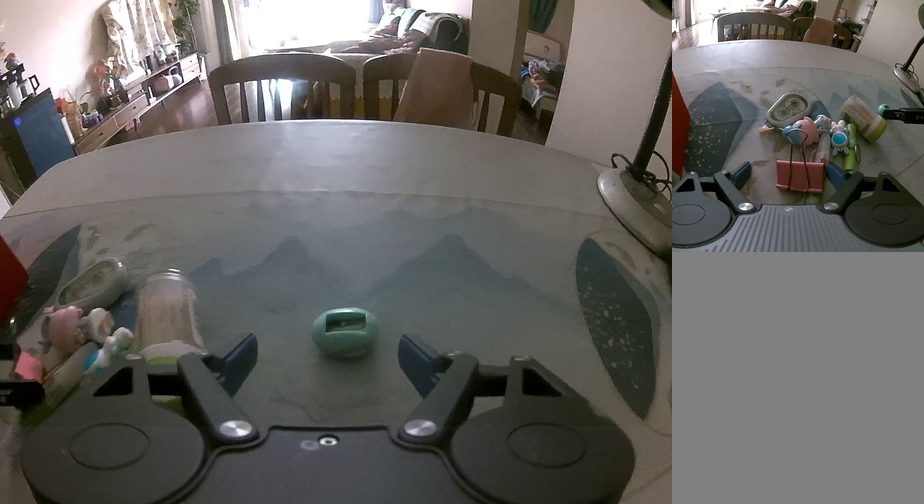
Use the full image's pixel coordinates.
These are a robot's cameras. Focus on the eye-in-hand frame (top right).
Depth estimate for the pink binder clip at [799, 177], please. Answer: about 14.3 cm
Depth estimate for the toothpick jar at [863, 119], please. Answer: about 21.2 cm
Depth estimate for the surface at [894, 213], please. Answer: about 4.4 cm
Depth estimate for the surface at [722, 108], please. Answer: about 20.4 cm
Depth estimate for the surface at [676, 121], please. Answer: about 12.9 cm
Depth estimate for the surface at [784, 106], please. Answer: about 21.4 cm
